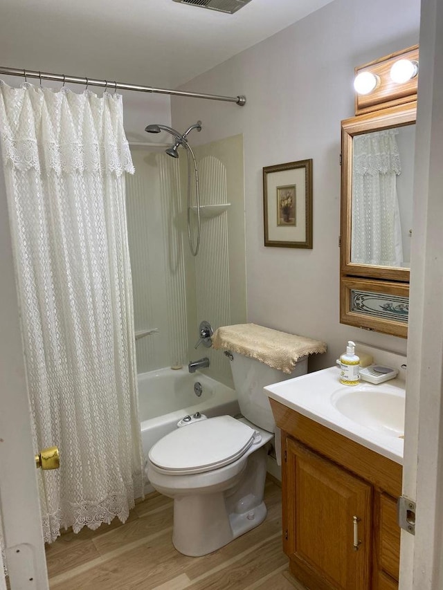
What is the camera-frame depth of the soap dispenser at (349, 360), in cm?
179.1
